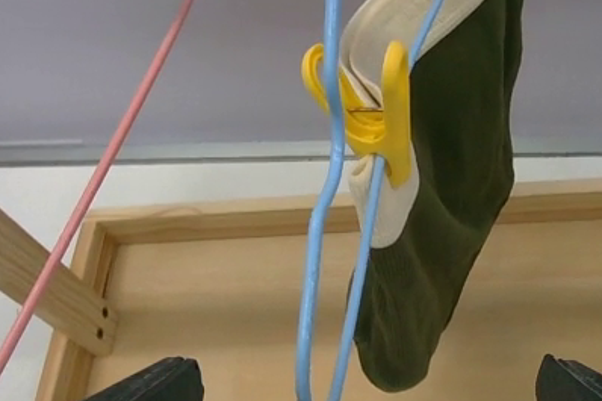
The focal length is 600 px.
**Question:** Within 2.4cm, is the end effector aimed at the yellow clip? (Y/N)
**Answer:** Y

**Question:** find the forward offset of the yellow clip from the fingertips along the approach axis
Round it.
**Answer:** 8cm

